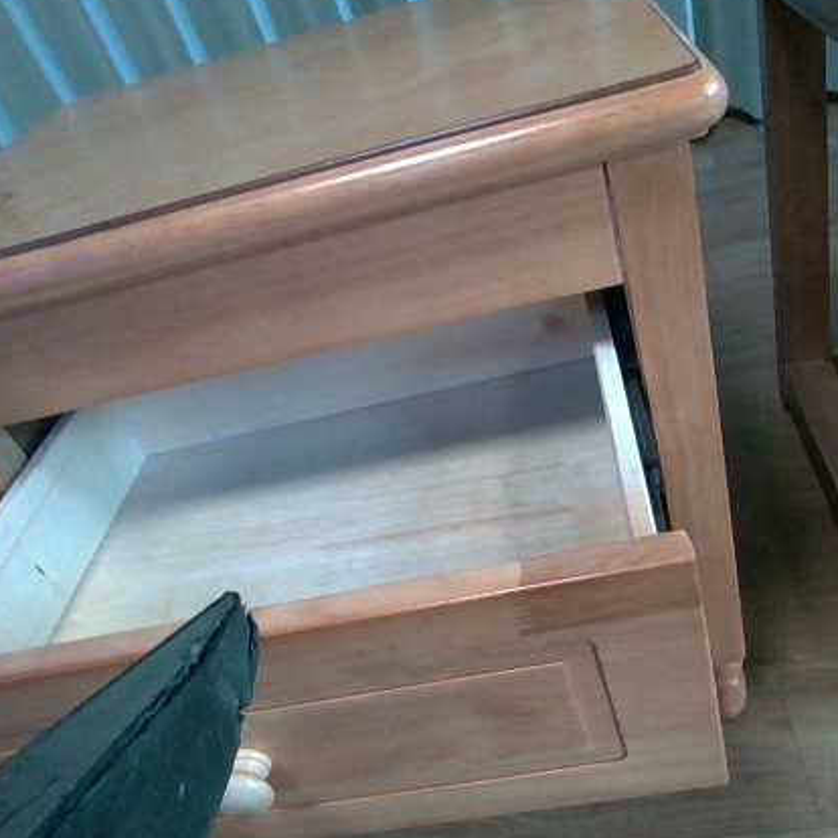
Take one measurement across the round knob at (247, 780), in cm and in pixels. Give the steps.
Actual span ≈ 2.4 cm
Edge pixels: (247, 749), (247, 814)
Apparent span = 814 - 749 = 65 px
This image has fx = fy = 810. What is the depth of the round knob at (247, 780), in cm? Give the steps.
Depth = focal length * actual span / apparent span = 810 * 2.4 / 65 = 29.9 cm
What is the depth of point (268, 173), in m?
0.367
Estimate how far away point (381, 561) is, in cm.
44.2
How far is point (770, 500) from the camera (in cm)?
79.6
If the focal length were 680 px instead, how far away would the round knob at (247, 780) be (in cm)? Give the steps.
Depth = focal length * actual span / apparent span = 680 * 2.4 / 65 = 25.1 cm
